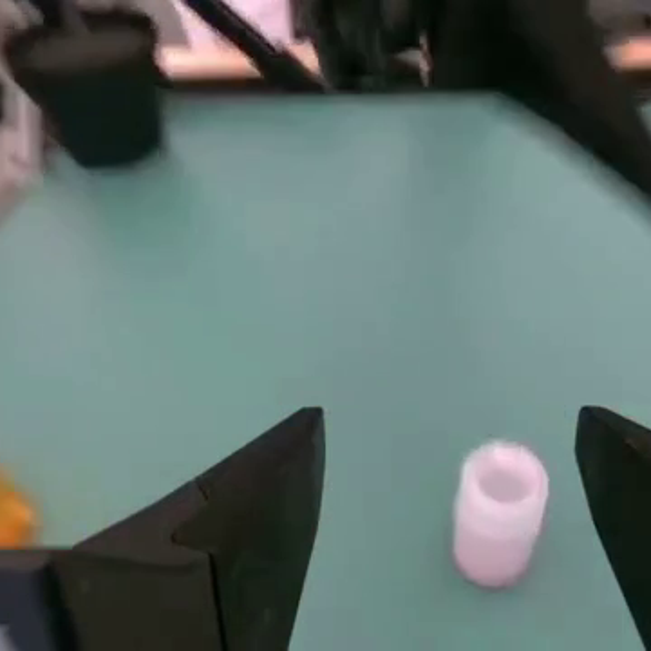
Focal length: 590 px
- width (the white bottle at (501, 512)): 1.3 inches.
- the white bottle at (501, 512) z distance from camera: 7.9 inches.
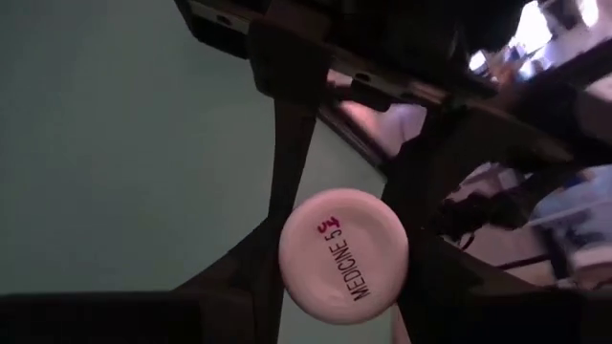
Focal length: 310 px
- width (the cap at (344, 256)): 1.3 inches.
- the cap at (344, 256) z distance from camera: 3.1 inches.
